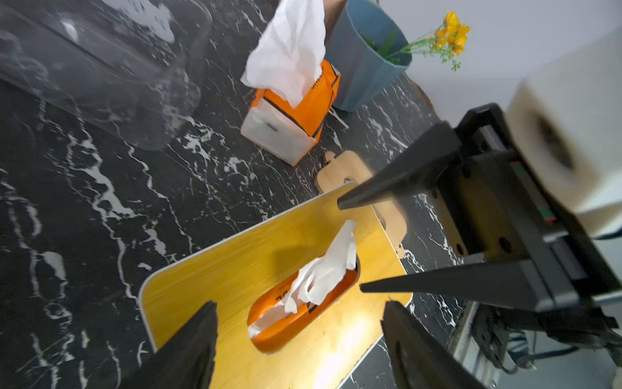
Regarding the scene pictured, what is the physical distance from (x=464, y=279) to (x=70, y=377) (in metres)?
0.285

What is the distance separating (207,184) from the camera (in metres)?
0.262

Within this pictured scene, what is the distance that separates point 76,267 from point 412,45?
506mm

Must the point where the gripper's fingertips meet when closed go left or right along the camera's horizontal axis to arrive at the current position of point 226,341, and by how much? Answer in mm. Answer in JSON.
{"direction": "left", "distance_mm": 50}

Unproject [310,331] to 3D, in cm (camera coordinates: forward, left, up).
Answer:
(16.3, -0.5, -9.9)

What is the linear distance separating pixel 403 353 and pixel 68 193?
0.952 feet

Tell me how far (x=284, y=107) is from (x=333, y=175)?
133mm

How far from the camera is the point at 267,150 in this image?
1.039ft

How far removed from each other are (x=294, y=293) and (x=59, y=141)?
26.7cm

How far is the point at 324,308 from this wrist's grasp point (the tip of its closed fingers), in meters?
0.086

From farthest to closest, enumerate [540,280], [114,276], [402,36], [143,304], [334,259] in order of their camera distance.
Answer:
1. [402,36]
2. [114,276]
3. [334,259]
4. [143,304]
5. [540,280]

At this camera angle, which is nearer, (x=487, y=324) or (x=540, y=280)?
(x=540, y=280)

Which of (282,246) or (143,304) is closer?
(143,304)

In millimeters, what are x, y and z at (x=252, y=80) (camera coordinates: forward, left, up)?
(251, 60, 119)

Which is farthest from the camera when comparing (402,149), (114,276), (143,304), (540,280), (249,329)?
(402,149)

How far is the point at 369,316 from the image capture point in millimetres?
189

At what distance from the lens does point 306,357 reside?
0.156 metres

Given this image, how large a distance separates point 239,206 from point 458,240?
0.223 meters

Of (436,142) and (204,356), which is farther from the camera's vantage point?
(436,142)

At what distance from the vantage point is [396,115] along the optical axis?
1.675 ft

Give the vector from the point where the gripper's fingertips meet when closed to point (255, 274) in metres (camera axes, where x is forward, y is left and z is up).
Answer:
(0.064, 0.036, -0.007)

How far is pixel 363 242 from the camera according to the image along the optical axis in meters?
0.214

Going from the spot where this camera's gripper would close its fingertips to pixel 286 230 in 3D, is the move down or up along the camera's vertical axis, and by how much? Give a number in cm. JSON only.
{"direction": "up", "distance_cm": 1.9}

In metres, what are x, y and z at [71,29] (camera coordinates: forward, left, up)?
(0.257, 0.276, 0.179)

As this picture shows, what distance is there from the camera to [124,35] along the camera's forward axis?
284mm

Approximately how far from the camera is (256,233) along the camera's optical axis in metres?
0.170

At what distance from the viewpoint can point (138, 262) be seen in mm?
207
